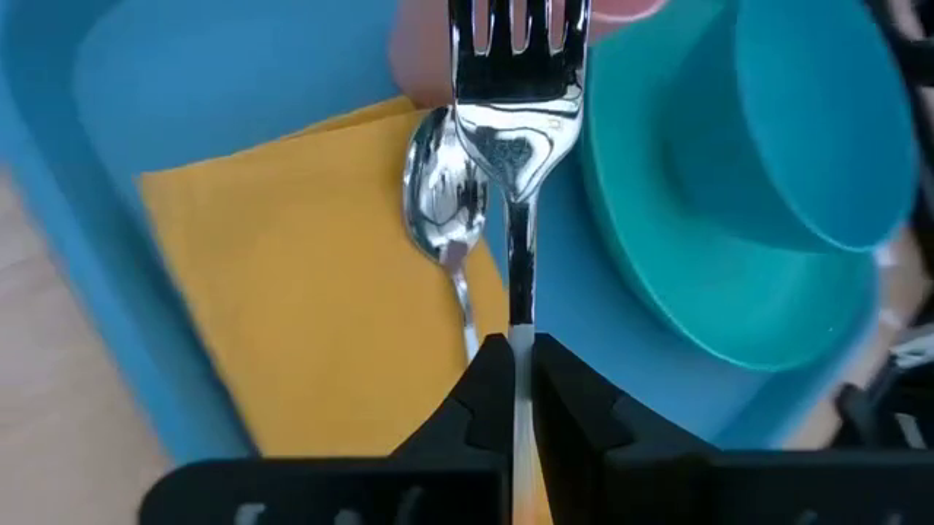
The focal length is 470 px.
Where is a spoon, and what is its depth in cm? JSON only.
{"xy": [442, 177], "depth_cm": 19.7}
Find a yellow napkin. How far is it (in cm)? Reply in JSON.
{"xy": [323, 304], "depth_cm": 19.1}
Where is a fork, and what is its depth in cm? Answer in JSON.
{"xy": [517, 85], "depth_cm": 8.9}
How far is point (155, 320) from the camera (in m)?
0.162
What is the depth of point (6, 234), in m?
0.152
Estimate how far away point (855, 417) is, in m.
0.374
